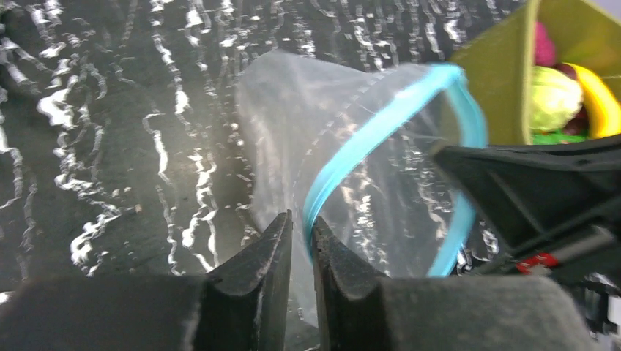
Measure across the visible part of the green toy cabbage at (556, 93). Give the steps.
Real size ≈ 8.4 cm
Edge pixels: (555, 129), (558, 71)
Apparent size = √((558 - 555)² + (129 - 71)²) = 58 px
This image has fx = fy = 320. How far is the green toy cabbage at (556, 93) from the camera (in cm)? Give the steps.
Depth = focal length · real size / apparent size = 320 · 8.4 / 58 = 46.3 cm
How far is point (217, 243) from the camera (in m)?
0.379
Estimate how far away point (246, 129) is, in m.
0.405
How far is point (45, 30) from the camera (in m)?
0.332
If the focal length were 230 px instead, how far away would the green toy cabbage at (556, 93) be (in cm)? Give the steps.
Depth = focal length · real size / apparent size = 230 · 8.4 / 58 = 33.3 cm
